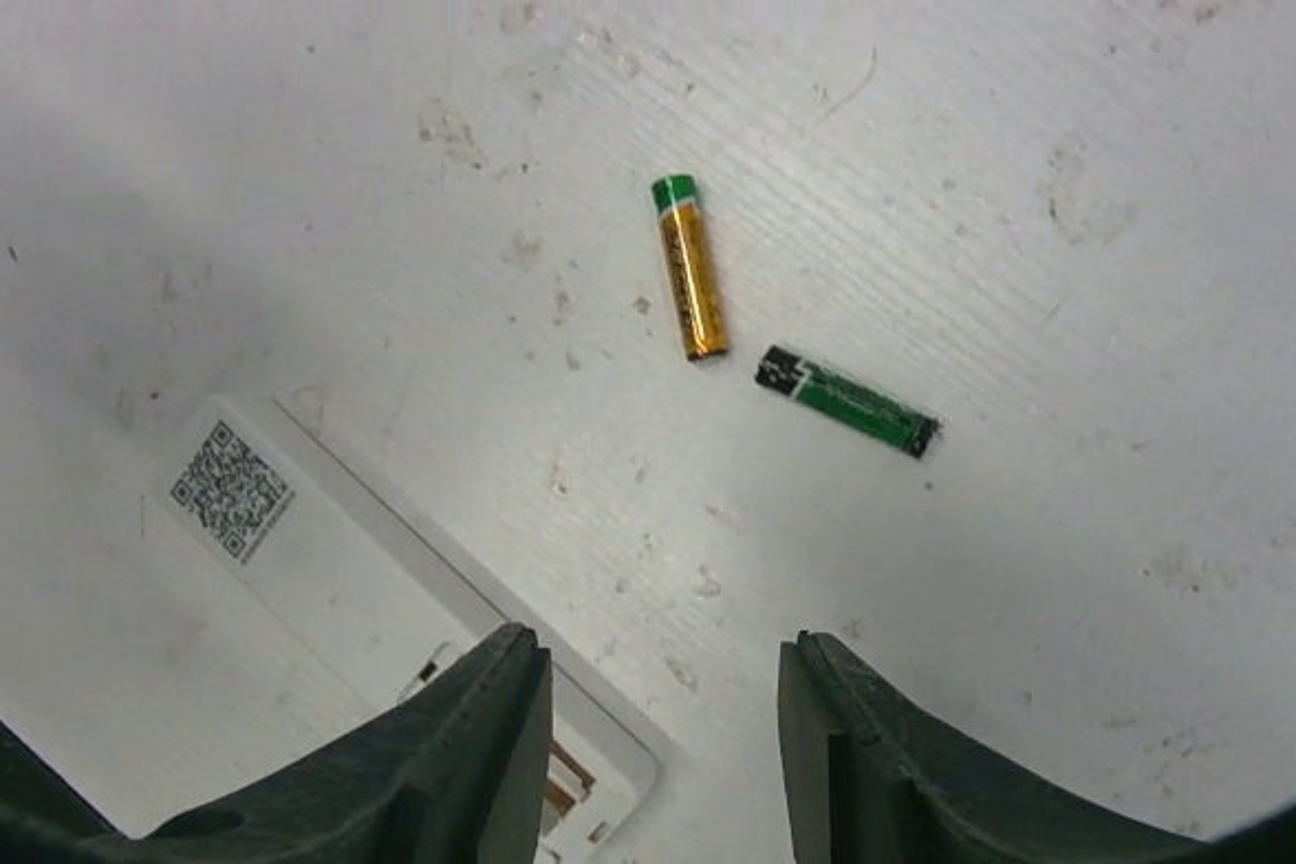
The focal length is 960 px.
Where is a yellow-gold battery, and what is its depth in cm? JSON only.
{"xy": [677, 197], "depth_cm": 22.0}
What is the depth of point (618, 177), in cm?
23.2
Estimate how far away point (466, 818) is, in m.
0.095
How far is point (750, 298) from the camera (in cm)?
22.9
